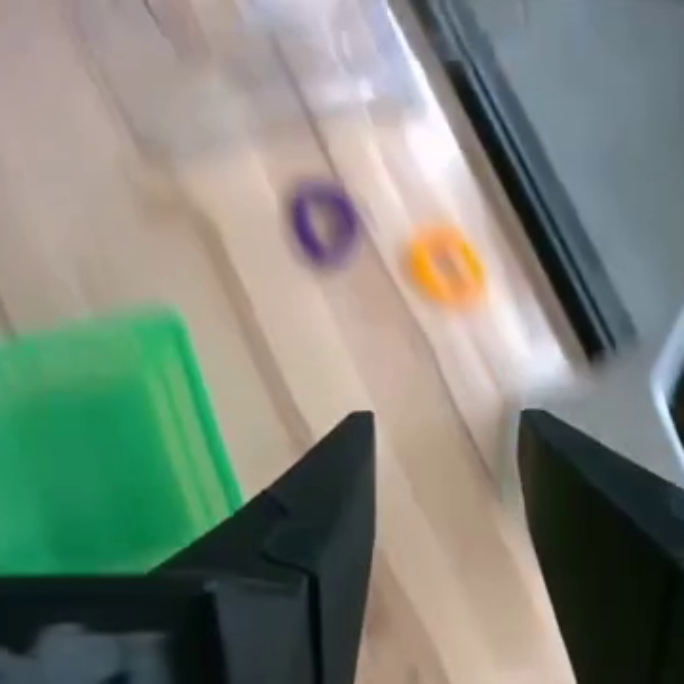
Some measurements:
Q1. If the gripper and the purple keychain were listed in the camera's left-to-right order, would the purple keychain come last?
A1. no

Q2. Should the camera swing right or left to carry the green basket at [16, 456] away from the centre of the view?
A2. right

